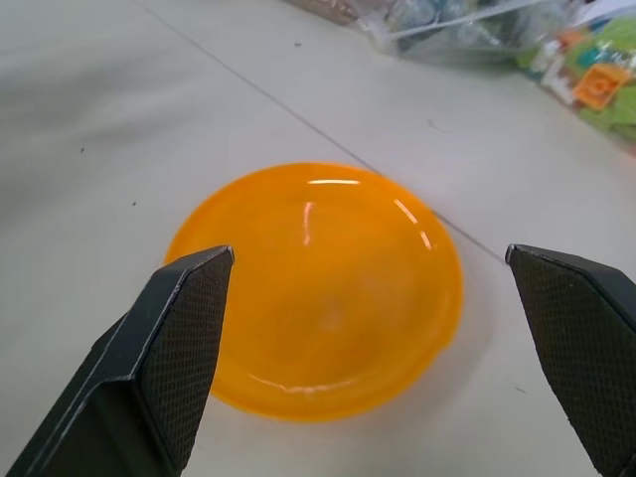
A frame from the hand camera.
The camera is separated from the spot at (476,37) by 38.8cm.
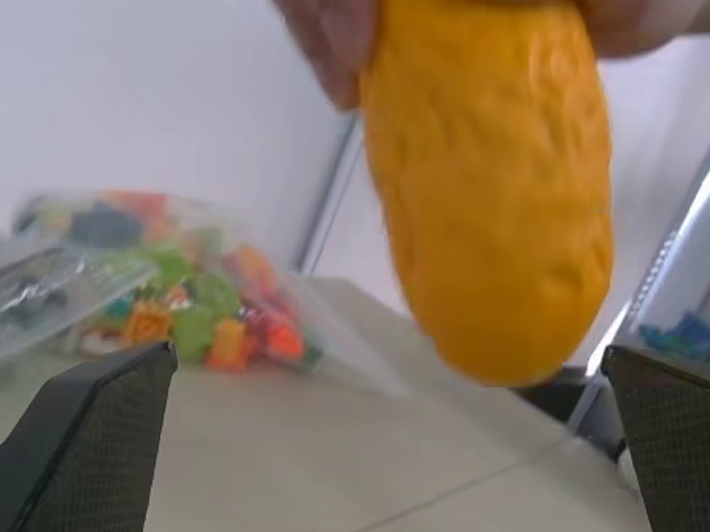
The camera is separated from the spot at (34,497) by 5.8cm.
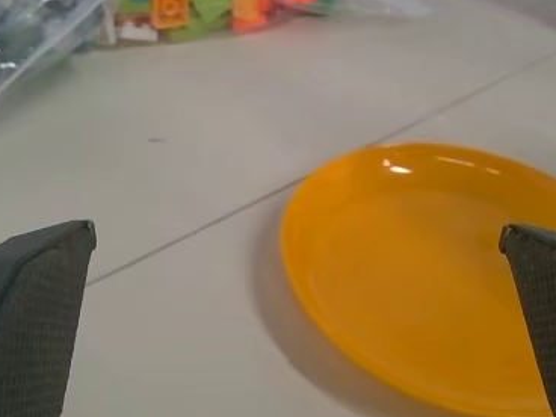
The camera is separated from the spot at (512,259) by 9.9cm.
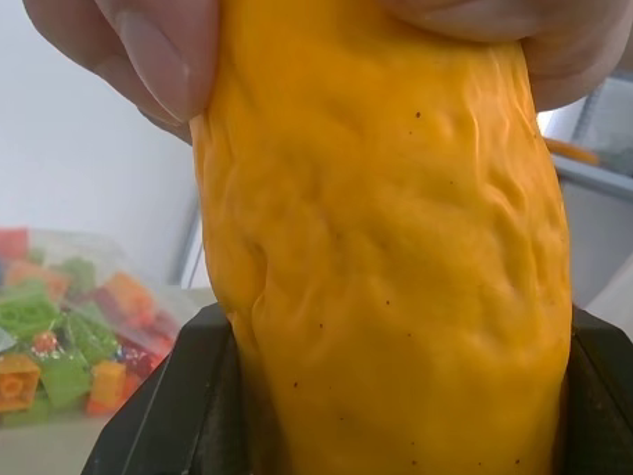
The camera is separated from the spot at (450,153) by 6.2cm.
